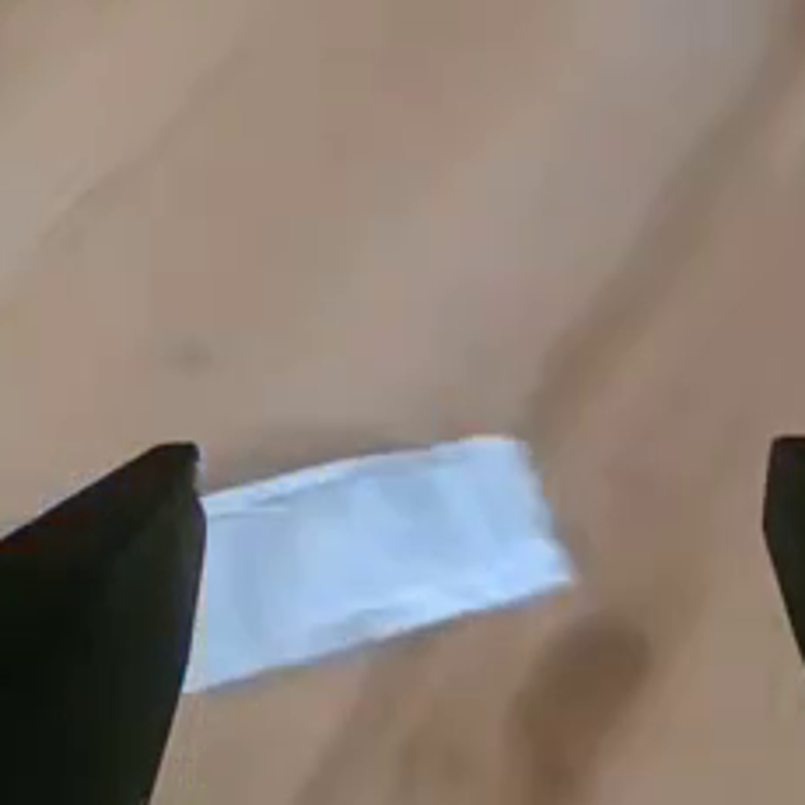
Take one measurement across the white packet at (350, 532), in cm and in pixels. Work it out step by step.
Physical size ≈ 2.9 cm
Endpoints: (332, 462), (380, 641)
Apparent size = √((380 − 332)² + (641 − 462)²) = 185 px
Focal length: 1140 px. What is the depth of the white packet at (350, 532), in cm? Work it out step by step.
Distance = focal length × physical size / apparent size = 1140 × 2.9 / 185 = 17.9 cm
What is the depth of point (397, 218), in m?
0.205
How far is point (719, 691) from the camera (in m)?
0.188
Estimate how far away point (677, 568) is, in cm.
19.4
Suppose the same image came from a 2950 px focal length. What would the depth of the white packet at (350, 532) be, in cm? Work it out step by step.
Distance = focal length × physical size / apparent size = 2950 × 2.9 / 185 = 46.2 cm
